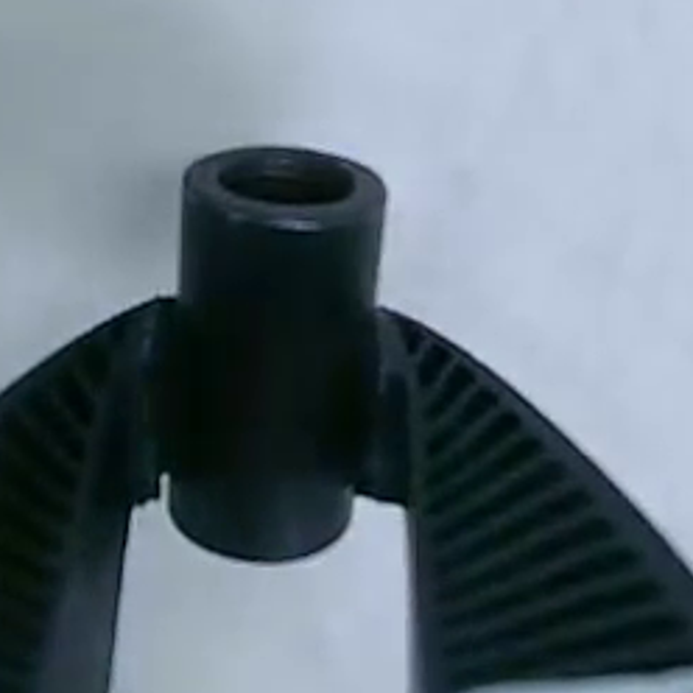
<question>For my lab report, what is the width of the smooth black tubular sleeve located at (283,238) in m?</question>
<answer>The smooth black tubular sleeve located at (283,238) has a width of 0.02 meters.</answer>
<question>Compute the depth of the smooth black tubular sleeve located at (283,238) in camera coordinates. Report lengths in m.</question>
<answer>The range from the camera to the smooth black tubular sleeve located at (283,238) is 0.11 meters.</answer>
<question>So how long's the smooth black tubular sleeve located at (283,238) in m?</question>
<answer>In real life, the smooth black tubular sleeve located at (283,238) is about 0.04 meters long.</answer>
